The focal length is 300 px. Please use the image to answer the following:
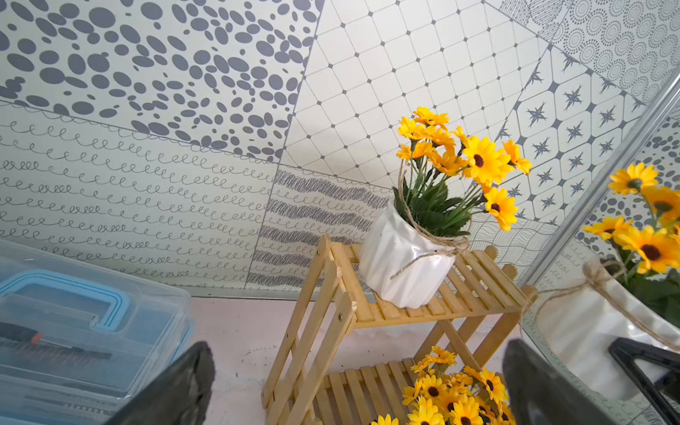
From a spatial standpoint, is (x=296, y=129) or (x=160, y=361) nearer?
(x=160, y=361)

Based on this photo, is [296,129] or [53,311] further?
[296,129]

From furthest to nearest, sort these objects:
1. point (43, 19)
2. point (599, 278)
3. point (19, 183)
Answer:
point (19, 183) > point (43, 19) > point (599, 278)

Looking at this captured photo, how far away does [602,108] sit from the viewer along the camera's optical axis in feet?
2.04

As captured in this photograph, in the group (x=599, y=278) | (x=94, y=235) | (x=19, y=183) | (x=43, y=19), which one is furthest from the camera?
(x=94, y=235)

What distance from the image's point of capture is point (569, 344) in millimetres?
257

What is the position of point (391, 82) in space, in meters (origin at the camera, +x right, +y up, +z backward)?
(0.087, 0.203, -0.482)

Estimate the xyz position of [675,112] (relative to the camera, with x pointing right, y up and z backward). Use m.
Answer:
(0.762, 0.213, -0.622)

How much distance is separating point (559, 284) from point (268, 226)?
809 millimetres

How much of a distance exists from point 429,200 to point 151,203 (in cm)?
43.7

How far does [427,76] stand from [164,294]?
1.638 feet

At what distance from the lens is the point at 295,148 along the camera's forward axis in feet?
1.66

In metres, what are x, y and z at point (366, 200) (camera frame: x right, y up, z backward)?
(0.055, 0.025, -0.600)

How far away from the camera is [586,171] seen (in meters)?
0.72

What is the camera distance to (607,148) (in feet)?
2.28

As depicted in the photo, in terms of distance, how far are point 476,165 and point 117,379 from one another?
0.42 m

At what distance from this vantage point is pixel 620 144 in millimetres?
695

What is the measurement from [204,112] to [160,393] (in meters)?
0.43

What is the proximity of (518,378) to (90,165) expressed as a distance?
55.4 centimetres

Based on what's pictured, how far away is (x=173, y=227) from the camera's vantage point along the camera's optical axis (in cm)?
53.3

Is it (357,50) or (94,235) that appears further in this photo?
(94,235)

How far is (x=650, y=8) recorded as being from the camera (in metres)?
0.51

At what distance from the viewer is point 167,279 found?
589mm
